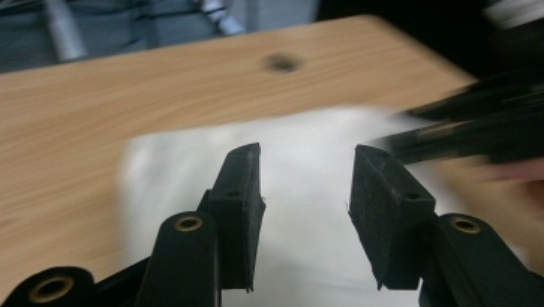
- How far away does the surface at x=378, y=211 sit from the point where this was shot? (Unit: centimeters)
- roughly 8.7 centimeters
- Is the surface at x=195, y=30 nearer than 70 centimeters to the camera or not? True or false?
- false
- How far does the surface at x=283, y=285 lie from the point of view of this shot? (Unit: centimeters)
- roughly 22.4 centimeters
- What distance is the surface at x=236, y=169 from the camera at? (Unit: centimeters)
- roughly 9.1 centimeters
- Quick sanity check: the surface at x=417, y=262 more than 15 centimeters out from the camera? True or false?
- false
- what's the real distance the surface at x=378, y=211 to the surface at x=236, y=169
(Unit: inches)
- roughly 1.6 inches
